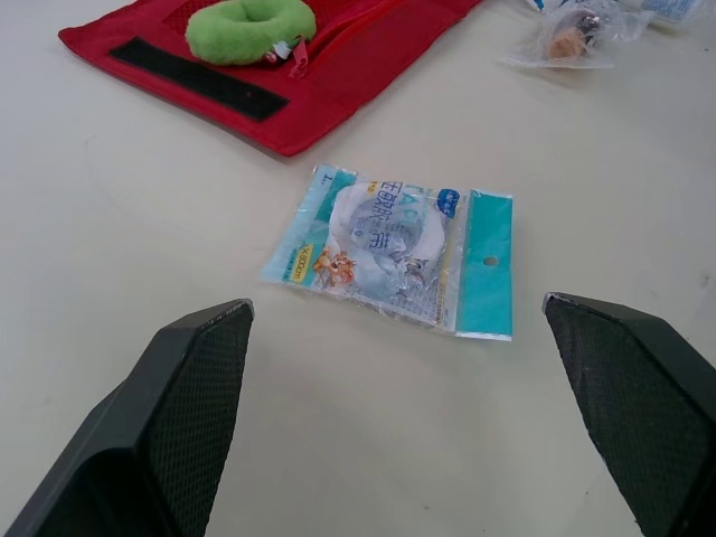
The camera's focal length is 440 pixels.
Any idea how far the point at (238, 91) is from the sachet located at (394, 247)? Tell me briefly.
~129 millimeters

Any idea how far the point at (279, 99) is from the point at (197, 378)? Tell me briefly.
~191 millimeters

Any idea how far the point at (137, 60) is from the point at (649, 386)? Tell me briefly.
~279 millimeters

